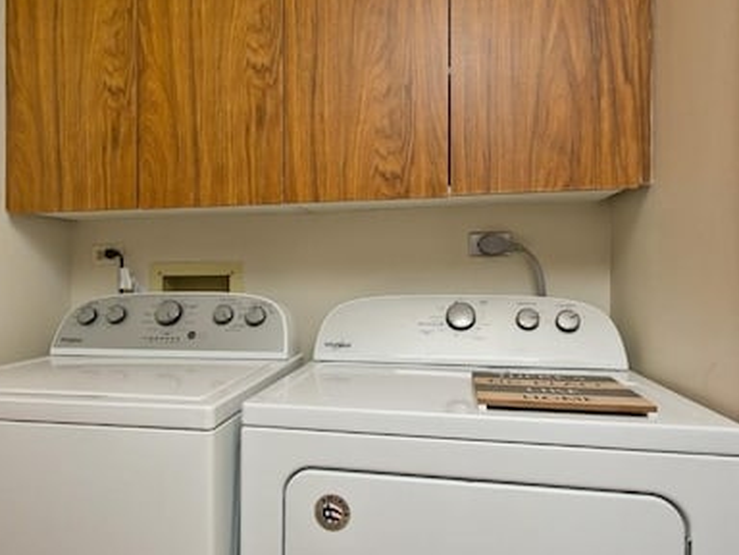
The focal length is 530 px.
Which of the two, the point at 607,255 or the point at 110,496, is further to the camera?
the point at 607,255

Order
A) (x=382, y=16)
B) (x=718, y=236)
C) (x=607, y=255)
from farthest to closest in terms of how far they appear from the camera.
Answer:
(x=607, y=255), (x=382, y=16), (x=718, y=236)

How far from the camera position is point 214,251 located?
148 centimetres

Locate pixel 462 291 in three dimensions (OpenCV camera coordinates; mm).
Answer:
(232, 40, 1408)

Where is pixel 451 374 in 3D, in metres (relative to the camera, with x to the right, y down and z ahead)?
(0.16, 0.20, 1.12)

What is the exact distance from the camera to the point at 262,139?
3.81 ft

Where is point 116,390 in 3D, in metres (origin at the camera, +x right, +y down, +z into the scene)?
(-0.42, 0.19, 0.83)

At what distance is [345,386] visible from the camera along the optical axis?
0.94m

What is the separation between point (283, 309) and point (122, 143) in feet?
1.80

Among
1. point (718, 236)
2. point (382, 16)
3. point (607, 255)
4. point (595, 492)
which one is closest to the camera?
point (595, 492)

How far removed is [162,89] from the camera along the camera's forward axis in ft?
3.86

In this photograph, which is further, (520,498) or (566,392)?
(566,392)

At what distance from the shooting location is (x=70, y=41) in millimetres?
1196

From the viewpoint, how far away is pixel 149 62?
118cm

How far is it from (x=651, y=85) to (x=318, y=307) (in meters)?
0.88

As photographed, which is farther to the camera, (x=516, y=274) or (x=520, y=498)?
(x=516, y=274)

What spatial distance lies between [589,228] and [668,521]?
2.78ft

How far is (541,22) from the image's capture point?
1.10m

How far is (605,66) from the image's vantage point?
109 cm

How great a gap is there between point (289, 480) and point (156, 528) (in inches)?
8.0

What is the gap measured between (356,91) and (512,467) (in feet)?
2.63

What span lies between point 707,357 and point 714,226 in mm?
198

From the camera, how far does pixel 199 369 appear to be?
1105 mm
